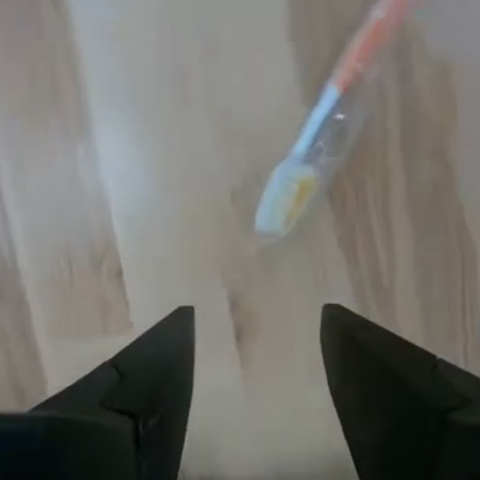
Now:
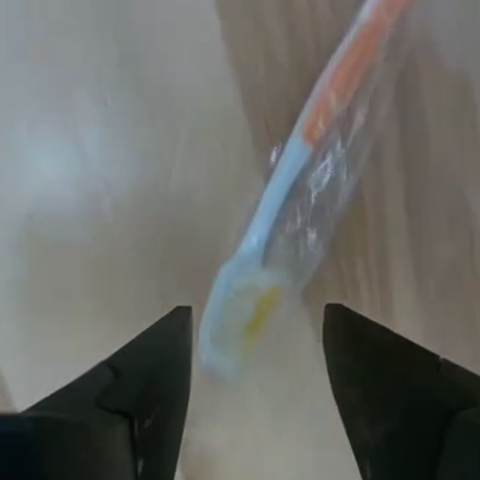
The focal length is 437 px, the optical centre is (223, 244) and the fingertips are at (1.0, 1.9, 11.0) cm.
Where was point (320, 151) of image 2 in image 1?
[346, 95]
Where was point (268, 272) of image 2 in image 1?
[307, 166]
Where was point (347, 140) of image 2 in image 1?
[364, 90]
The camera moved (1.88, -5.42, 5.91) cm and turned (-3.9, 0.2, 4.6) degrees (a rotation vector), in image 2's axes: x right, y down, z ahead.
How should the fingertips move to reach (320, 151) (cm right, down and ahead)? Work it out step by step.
In image 1: (346, 95)
Lens distortion: small
Corrected for the turn = (346, 95) rotated by (3.9, -0.2, -4.6) degrees = (334, 51)
Parallax in y = 51 - 151 = -100 px
Pixels from centre = 51 - 244 = -193 px
Depth = (focal length · move down - pixels from centre · move ahead) / parallax = (437 · (-5.42) - (-193) · 5.91) / (-100) = (-2368.54 - (-1140.63)) / (-100) = -1227.91 / (-100) = 12.3 cm
Right of the camera = (x - centre x) · depth / focal length = (320 - 223) · 12.3 / 437 = 2.7 cm
Down from the camera = (y - centre y) · depth / focal length = (151 - 244) · 12.3 / 437 = -2.6 cm
Offset = (right, down, depth) - fingertips = (2.7, -2.6, 12.3) - (1.0, 1.9, 11.0) = (1.7, -4.5, 1.3) cm
Between the fingers? no
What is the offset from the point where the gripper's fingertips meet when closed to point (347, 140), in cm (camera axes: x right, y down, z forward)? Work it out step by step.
In image 1: (364, 90)
Lens distortion: small
Corrected for the turn = (364, 90) rotated by (3.9, -0.2, -4.6) degrees = (352, 45)
Parallax in y = 45 - 140 = -95 px
Pixels from centre = 45 - 244 = -199 px
Depth = (focal length · move down - pixels from centre · move ahead) / parallax = (437 · (-5.42) - (-199) · 5.91) / (-95) = (-2368.54 - (-1176.09)) / (-95) = -1192.45 / (-95) = 12.6 cm
Right of the camera = (x - centre x) · depth / focal length = (347 - 223) · 12.6 / 437 = 3.6 cm
Down from the camera = (y - centre y) · depth / focal length = (140 - 244) · 12.6 / 437 = -3.0 cm
Offset = (right, down, depth) - fingertips = (3.6, -3.0, 12.6) - (1.0, 1.9, 11.0) = (2.6, -4.9, 1.6) cm
Between the fingers? no
